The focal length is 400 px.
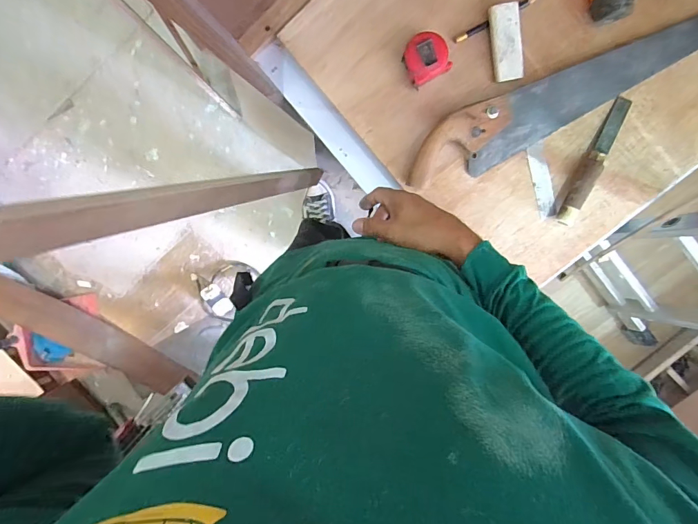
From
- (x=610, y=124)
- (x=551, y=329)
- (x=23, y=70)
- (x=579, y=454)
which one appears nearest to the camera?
(x=579, y=454)

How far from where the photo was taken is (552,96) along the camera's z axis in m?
0.584

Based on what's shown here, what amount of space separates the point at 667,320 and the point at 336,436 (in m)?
1.436

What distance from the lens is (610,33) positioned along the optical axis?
57.1 centimetres

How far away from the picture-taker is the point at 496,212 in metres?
0.632

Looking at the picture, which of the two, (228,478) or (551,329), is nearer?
(228,478)

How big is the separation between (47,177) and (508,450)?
69.49 inches

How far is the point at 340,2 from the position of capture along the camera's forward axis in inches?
23.50

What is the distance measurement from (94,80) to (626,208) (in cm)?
164.1

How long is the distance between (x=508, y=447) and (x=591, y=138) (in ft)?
1.850

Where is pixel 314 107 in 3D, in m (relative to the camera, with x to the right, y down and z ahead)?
(-0.054, -0.253, 0.650)

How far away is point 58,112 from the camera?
1454 mm

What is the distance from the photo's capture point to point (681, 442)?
12.41 inches

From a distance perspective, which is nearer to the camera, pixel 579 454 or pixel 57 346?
pixel 579 454

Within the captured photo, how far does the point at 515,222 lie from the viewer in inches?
24.94

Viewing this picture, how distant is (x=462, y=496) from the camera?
0.192m

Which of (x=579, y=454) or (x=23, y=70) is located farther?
(x=23, y=70)

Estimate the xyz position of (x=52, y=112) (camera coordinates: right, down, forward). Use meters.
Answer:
(-1.035, -0.530, 1.452)

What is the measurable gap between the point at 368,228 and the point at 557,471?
371 mm

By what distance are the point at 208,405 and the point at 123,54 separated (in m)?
1.561

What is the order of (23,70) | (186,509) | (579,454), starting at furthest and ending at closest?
(23,70), (579,454), (186,509)

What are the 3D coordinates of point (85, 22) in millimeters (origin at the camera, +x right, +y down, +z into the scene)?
(-887, -814, 1384)

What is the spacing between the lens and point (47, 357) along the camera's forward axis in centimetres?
155.1
